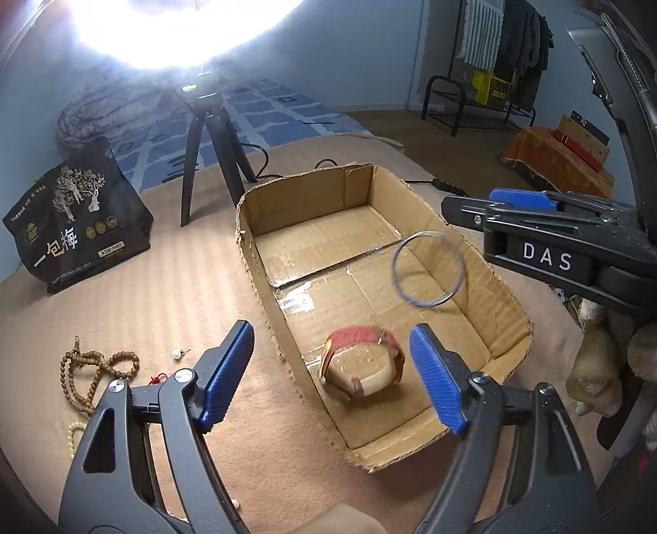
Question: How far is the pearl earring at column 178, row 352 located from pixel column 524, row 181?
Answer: ~1725mm.

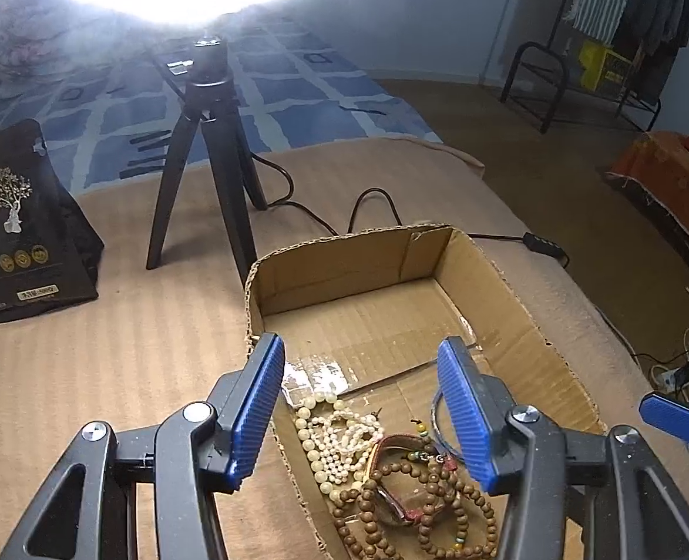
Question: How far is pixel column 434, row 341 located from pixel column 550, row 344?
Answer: ~91mm.

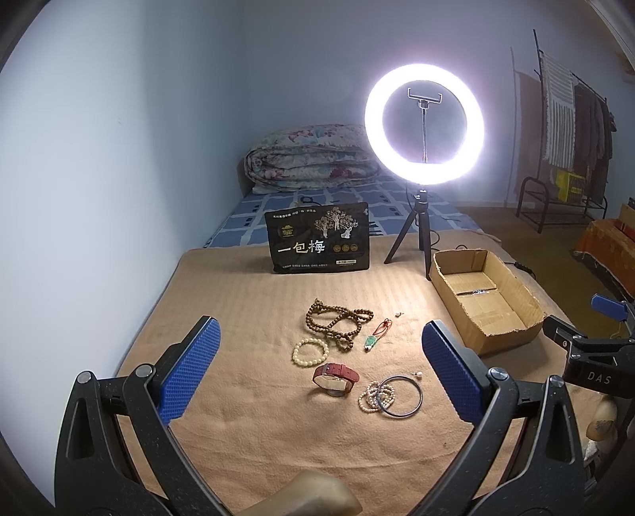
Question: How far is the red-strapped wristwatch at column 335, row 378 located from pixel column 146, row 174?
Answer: ~617mm.

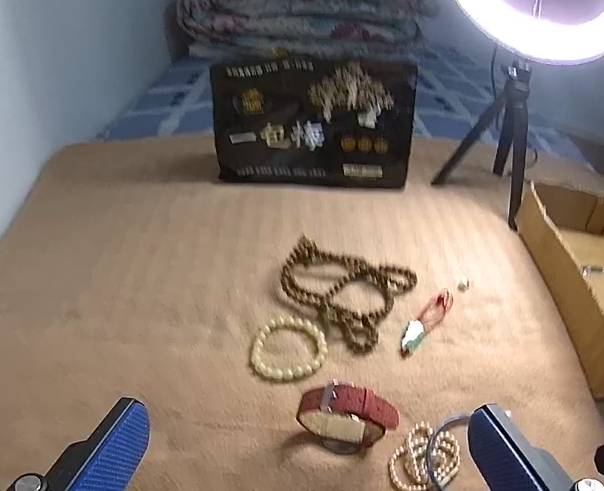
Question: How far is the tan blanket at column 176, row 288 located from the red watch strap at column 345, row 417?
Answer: ~205mm.

